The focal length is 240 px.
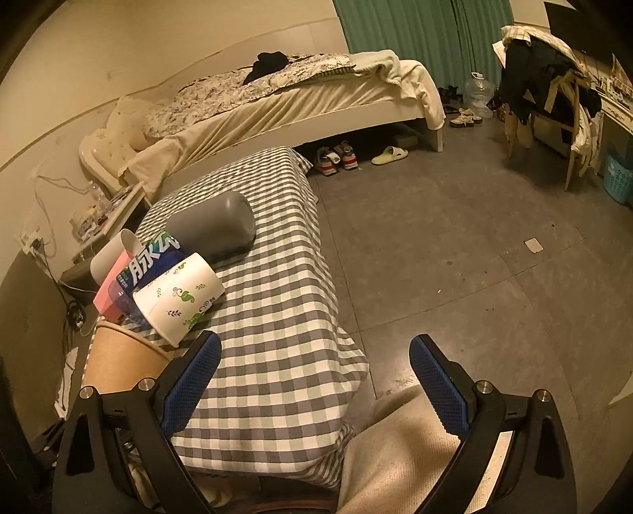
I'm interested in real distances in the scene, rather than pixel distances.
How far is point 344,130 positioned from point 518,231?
99.4cm

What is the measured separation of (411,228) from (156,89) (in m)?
2.89

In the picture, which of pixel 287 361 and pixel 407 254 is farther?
pixel 407 254

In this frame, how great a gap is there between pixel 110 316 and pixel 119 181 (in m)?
1.44

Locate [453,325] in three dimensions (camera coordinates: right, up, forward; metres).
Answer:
(0.415, -0.182, 0.640)

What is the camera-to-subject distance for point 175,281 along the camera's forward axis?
0.20 metres

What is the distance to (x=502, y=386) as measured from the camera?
0.47m

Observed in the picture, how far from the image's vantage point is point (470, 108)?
1.53 m

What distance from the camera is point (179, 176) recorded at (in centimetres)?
118.2

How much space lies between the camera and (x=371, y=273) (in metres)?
0.85

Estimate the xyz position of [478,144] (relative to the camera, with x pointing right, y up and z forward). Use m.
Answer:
(1.158, 0.869, 1.299)

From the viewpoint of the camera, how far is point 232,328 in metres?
0.22

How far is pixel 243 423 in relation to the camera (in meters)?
0.15

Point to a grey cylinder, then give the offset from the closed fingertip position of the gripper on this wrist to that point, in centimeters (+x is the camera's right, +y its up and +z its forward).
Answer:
[213,225], offset (-11.6, 8.1, 12.4)

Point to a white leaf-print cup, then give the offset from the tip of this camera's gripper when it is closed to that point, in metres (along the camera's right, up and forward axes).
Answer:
(180,296), offset (-0.126, 0.008, 0.069)

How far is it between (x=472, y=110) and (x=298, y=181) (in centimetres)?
232.2

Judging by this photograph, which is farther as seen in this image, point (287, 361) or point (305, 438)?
point (287, 361)

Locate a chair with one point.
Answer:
(554,102)

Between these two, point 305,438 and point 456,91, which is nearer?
point 305,438

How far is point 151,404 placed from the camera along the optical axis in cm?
5.6
